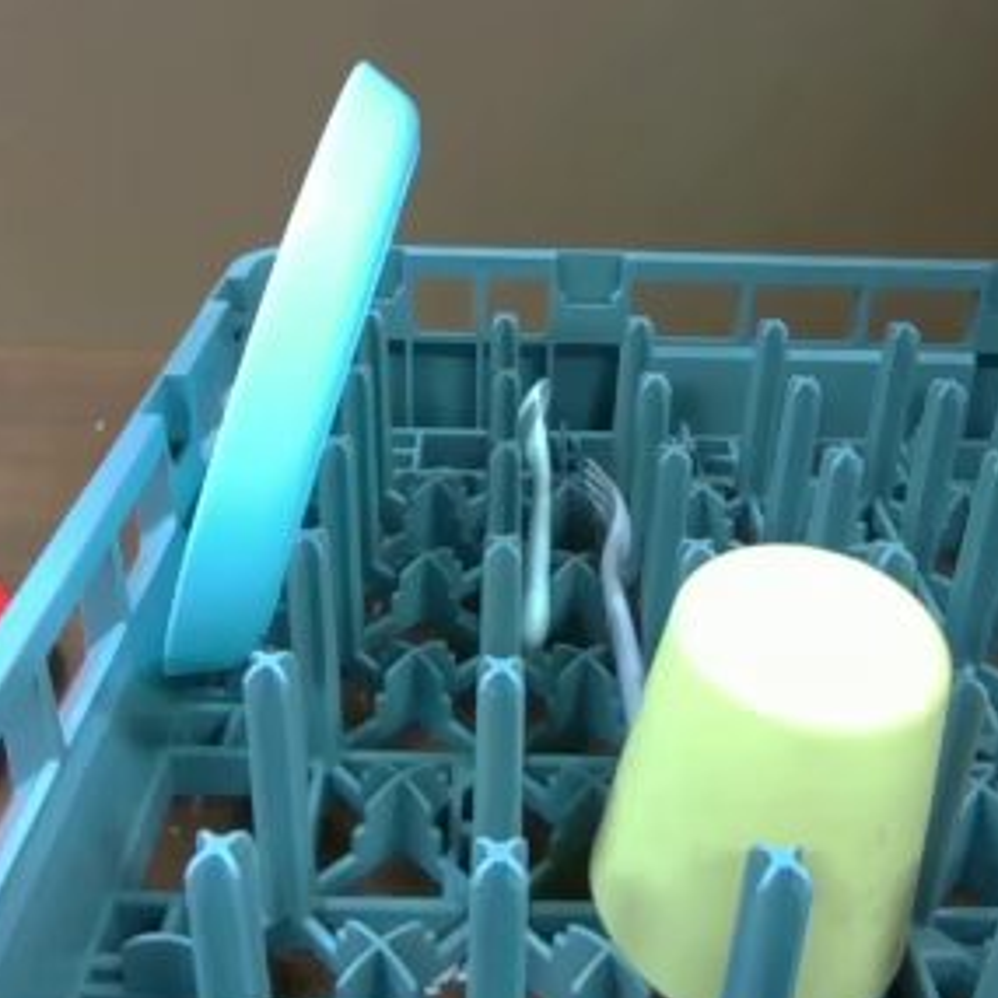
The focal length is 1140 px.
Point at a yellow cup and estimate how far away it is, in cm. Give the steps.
Location: (779, 775)
Edge pixels: (624, 755), (929, 816)
Size in pixels = √((929 − 624)² + (816 − 755)²) = 311 px
Actual size ≈ 6.4 cm
Depth = focal length × actual size ÷ size in pixels = 1140 × 6.4 ÷ 311 = 23.5 cm
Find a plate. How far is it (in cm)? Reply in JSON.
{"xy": [288, 372], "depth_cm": 25.6}
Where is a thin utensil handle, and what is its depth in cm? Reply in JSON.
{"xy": [621, 583], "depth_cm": 38.4}
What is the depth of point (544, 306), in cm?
51.0
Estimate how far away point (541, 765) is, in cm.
33.3
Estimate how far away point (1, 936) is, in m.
0.232
